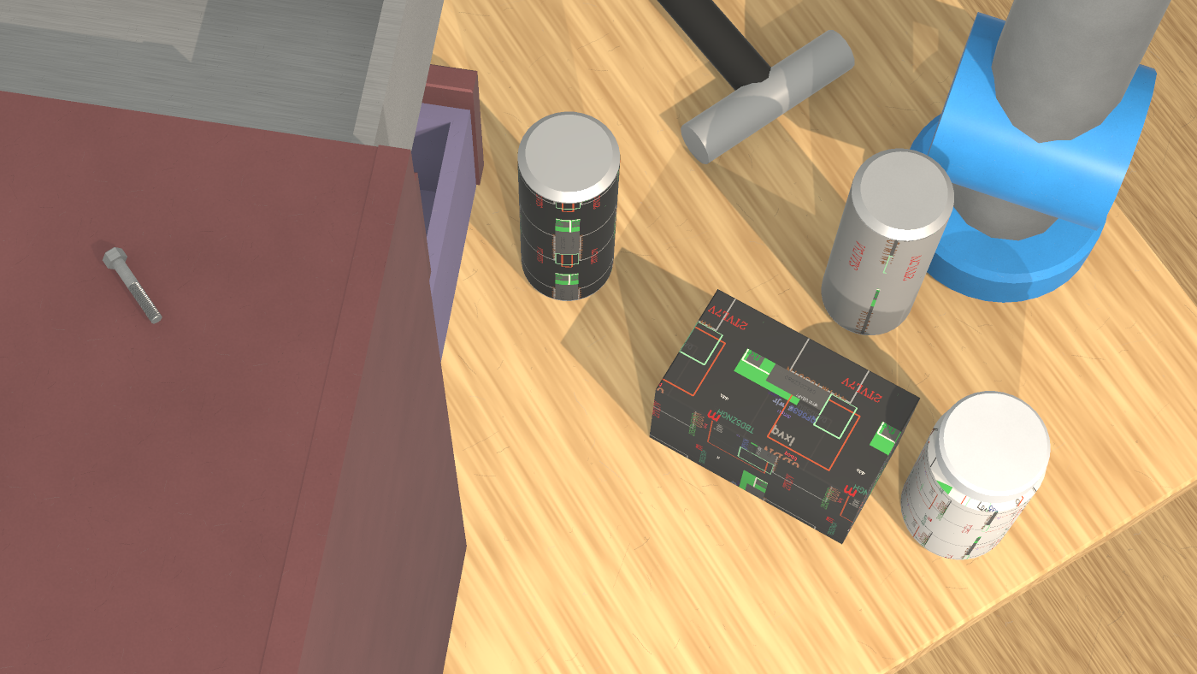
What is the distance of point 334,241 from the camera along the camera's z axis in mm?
645

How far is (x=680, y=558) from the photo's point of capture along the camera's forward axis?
108.2 centimetres

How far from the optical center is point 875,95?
47.03 inches

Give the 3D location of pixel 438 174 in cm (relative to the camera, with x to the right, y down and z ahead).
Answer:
(-8.1, -8.2, 100.4)

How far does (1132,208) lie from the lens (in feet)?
6.238

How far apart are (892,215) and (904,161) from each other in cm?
3.2

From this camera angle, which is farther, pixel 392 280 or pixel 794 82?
pixel 794 82

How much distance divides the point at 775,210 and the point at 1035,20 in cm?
24.3

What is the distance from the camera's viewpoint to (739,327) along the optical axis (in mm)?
1052

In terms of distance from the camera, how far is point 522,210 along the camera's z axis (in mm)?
1062

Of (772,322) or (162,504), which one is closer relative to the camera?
(162,504)

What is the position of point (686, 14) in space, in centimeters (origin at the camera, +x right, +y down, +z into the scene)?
(5.3, -19.3, 118.8)

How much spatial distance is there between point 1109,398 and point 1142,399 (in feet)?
0.062

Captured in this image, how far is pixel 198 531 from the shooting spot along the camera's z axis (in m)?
0.607

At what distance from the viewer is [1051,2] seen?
0.943 metres

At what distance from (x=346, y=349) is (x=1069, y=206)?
0.530 metres

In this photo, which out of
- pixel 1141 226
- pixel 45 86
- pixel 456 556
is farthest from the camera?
pixel 1141 226
